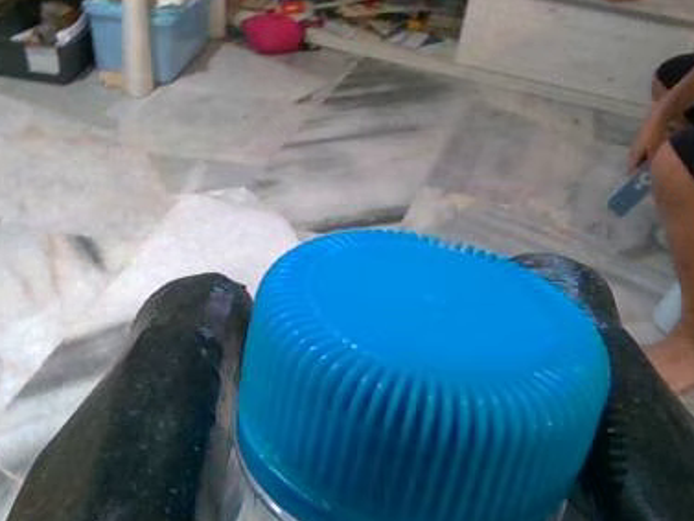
**Question:** How far from the camera would you say the blue cap @ (416, 382) is? (in mm)
**Answer:** Approximately 57 millimeters.

**Question:** Does point (608, 260) appear closer to the camera than point (540, 455) in this picture?
**Answer:** no

**Question:** How far off is point (282, 369) from whoever took this picture? (in mm)
**Answer:** It's 60 millimeters away.

**Question:** how far behind point (359, 337), depth-wise, is point (151, 253)? (in mm)
**Answer:** Roughly 1198 millimeters.

